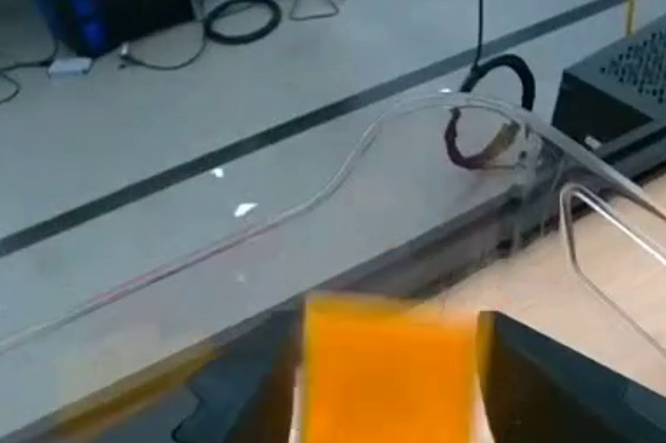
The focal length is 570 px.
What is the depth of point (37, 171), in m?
1.705
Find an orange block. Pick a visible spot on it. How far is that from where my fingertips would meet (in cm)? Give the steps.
Where the fingertips would meet: pixel (383, 344), depth ≈ 11.0 cm
Orange block: pixel (390, 357), depth ≈ 9.7 cm
Forward = object depth − fingertip depth = 9.7 − 11.0 = -1.3 cm
Right of the fingertips ≈ 0.0 cm
Down from the fingertips ≈ 0.0 cm
Distance = √(forward² + right² + down²) = √((-1.3)² + 0.0² + 0.0²) = 1.3 cm
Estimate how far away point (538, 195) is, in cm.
25.6
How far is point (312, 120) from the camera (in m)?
1.728
